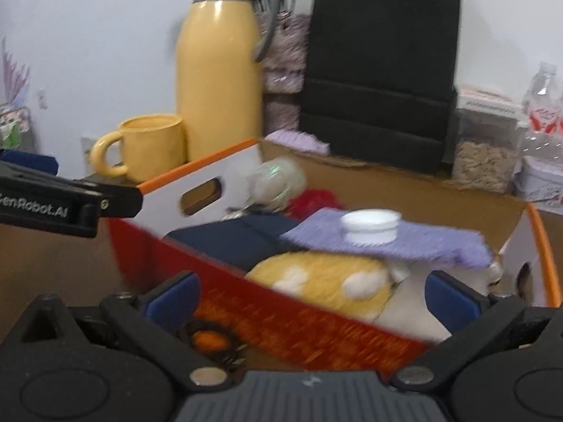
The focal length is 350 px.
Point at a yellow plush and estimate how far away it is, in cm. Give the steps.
Location: (352, 285)
Endpoints: (260, 262), (390, 294)
Apparent size = sqrt((390 - 260)**2 + (294 - 262)**2) = 134 px
Actual size ~ 9.0 cm
Distance from the camera = focal length * actual size / apparent size = 350 * 9.0 / 134 = 23.5 cm
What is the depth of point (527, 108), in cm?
50.6
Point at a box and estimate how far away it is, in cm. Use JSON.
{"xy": [305, 335], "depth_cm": 18.5}
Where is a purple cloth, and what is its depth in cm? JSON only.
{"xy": [418, 241], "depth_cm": 23.4}
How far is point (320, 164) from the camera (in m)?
0.402
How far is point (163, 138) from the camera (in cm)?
44.2
